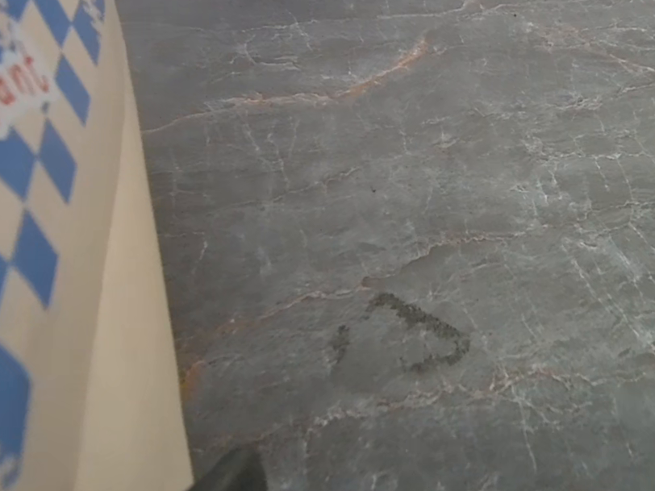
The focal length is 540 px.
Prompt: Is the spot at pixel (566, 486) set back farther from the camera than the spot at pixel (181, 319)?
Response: No.

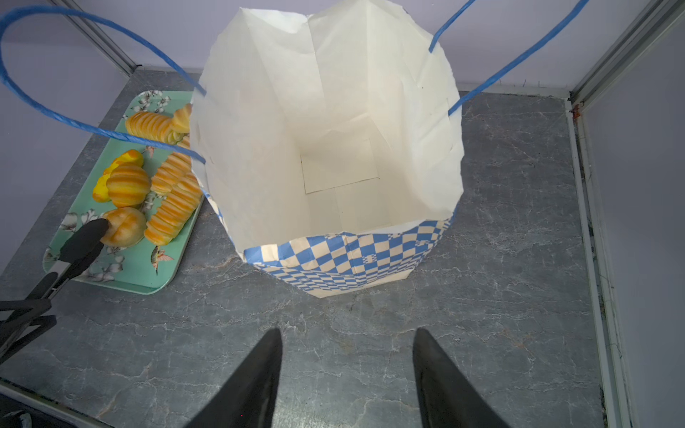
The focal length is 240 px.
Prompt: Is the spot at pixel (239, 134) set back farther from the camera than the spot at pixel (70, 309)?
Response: No.

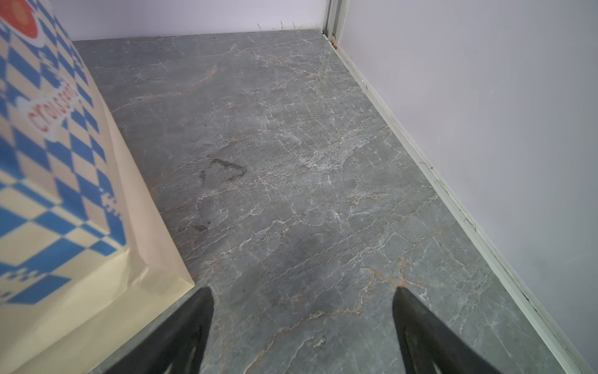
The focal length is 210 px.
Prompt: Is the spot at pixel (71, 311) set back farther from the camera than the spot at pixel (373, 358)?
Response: No.

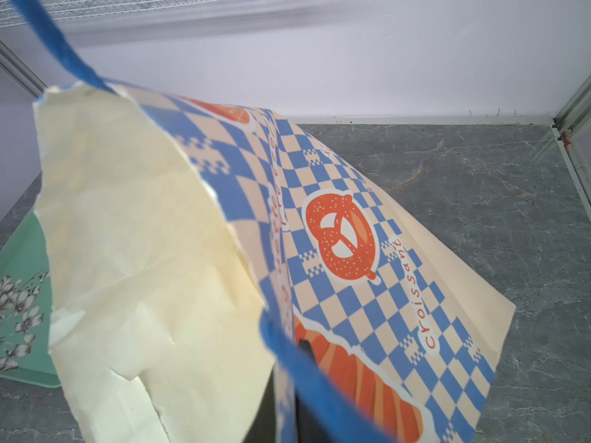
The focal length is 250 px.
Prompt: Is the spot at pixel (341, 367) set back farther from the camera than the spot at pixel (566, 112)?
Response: No.

